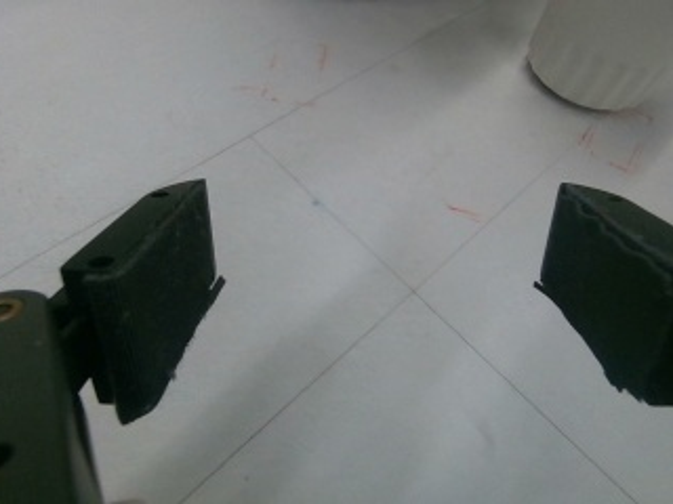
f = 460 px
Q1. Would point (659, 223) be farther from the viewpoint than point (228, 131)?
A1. No

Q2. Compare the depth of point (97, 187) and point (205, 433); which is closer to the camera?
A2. Point (205, 433)

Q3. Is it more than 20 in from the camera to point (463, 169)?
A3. No

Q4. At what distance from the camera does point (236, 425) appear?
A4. 5.2 in

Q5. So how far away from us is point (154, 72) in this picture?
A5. 8.0 in

